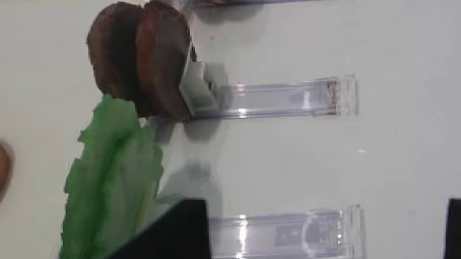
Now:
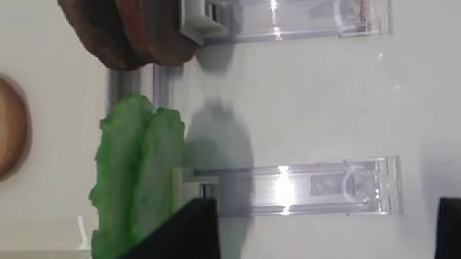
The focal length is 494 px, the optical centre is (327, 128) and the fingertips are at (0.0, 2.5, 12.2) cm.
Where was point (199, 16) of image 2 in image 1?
[198, 79]
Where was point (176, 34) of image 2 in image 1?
[175, 86]
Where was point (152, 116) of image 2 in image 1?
[129, 133]
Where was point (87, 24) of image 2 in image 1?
[106, 61]
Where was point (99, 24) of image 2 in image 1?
[114, 64]
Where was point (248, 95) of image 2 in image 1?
[226, 161]
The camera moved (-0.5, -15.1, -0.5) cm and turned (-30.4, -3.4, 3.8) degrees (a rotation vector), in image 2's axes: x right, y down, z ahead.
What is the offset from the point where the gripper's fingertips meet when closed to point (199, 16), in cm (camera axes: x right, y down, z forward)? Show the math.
In image 1: (198, 79)
Lens distortion: small
Corrected for the turn = (198, 79) rotated by (30.4, 3.4, -3.8) degrees = (191, -217)
Shift in y = -217 − 16 = -233 px
Pixels from centre = -217 − 128 = -345 px
Depth = (focal length × move down − pixels from centre × move ahead) / shift = (494 × (-15.1) − (-345) × (-0.5)) / (-233) = (-7459.4 − 172.5) / (-233) = -7631.9 / (-233) = 32.8 cm
Right of the camera = (x − centre x) × depth / focal length = (199 − 327) × 32.8 / 494 = -8.5 cm
Down from the camera = (y − centre y) × depth / focal length = (16 − 128) × 32.8 / 494 = -7.4 cm
From the fingertips = (right, down, depth) − fingertips = (-8.5, -7.4, 32.8) − (0.0, 2.5, 12.2) = (-8.5, -9.9, 20.6) cm
Between the fingers? no
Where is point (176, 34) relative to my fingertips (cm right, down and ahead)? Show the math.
In image 1: (175, 86)
Lens distortion: small
Corrected for the turn = (175, 86) rotated by (30.4, 3.4, -3.8) degrees = (166, -204)
Shift in y = -204 − 34 = -238 px
Pixels from centre = -204 − 128 = -332 px
Depth = (focal length × move down − pixels from centre × move ahead) / shift = (494 × (-15.1) − (-332) × (-0.5)) / (-238) = (-7459.4 − 166) / (-238) = -7625.4 / (-238) = 32.0 cm
Right of the camera = (x − centre x) × depth / focal length = (176 − 327) × 32.0 / 494 = -9.8 cm
Down from the camera = (y − centre y) × depth / focal length = (34 − 128) × 32.0 / 494 = -6.1 cm
From the fingertips = (right, down, depth) − fingertips = (-9.8, -6.1, 32.0) − (0.0, 2.5, 12.2) = (-9.8, -8.6, 19.8) cm
Between the fingers? no
